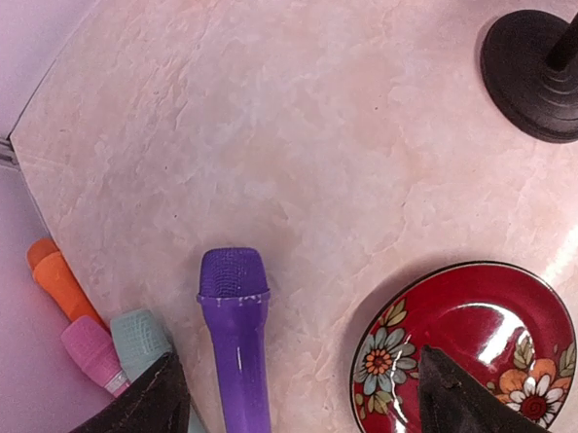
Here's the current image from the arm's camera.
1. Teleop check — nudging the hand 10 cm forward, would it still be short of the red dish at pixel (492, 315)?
No.
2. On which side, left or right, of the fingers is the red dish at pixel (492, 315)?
Right.
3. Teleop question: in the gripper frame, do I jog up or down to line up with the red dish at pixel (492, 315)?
Down.
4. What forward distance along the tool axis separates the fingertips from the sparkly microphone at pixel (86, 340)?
4.1 in.
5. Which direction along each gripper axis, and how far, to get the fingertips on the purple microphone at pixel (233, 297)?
1.6 in left, 2.1 in down, 3.6 in forward.
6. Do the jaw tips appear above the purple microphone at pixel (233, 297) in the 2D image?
No.
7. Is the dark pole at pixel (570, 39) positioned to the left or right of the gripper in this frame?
Right.
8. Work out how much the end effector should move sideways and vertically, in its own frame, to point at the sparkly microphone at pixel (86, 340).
7.3 in left, 5.1 in down.
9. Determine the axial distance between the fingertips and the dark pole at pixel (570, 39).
4.8 in.
